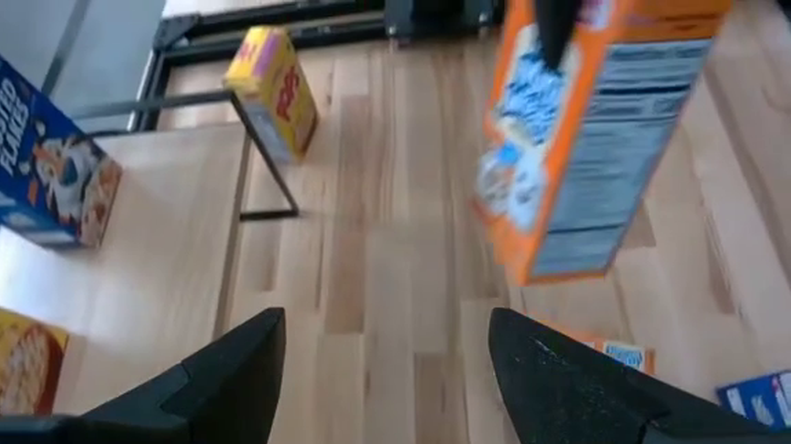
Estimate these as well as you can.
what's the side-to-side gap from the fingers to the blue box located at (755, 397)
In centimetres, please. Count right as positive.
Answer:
25.9
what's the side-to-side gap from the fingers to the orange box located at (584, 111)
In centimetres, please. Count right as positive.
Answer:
6.9
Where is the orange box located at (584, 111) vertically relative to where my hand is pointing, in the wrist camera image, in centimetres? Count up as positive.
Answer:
4.9
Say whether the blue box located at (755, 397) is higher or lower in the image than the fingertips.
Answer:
lower
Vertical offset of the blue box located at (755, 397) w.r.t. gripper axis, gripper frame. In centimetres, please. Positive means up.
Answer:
-13.7
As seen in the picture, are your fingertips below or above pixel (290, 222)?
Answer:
below
